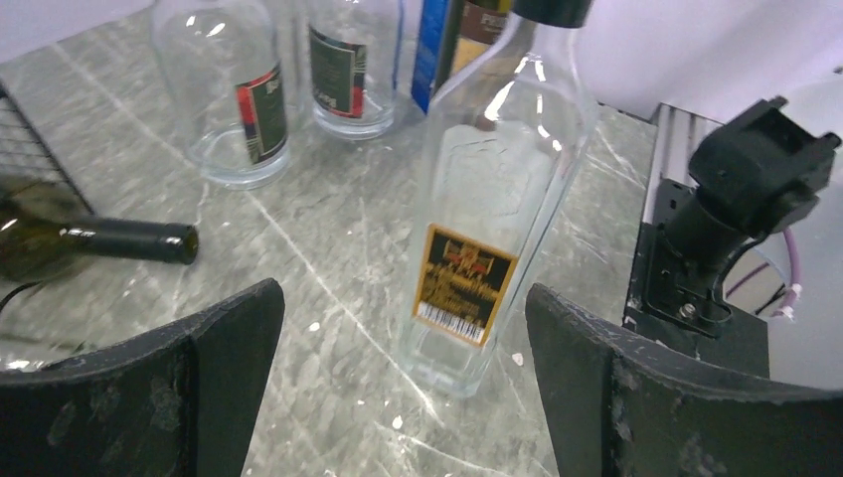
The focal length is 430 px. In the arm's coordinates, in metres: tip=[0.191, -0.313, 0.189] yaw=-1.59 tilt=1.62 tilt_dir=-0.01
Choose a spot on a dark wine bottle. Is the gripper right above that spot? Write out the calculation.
Dark wine bottle: at (51, 233)
Spot straight below the gripper: (374, 448)
Offset right in the picture: about -0.226 m
Offset up in the picture: about 0.102 m
Picture right, in the arm's axes = (cos(yaw), sin(yaw)) = (cos(-1.59), sin(-1.59)) = (-0.019, -1.000)
Picture up, in the arm's axes = (-sin(yaw), cos(yaw)) = (1.000, -0.019)
Move = offset right * picture right + offset up * picture up = -0.226 * (-0.019, -1.000) + 0.102 * (1.000, -0.019) = (0.106, 0.224) m
Goal = tip + move = (0.191, -0.313) + (0.106, 0.224) = (0.297, -0.089) m
Length of the move = sqrt(0.106^2 + 0.224^2) = 0.248 m
Lined up (within 0.02 m)? 0.248 >= 0.02, so no
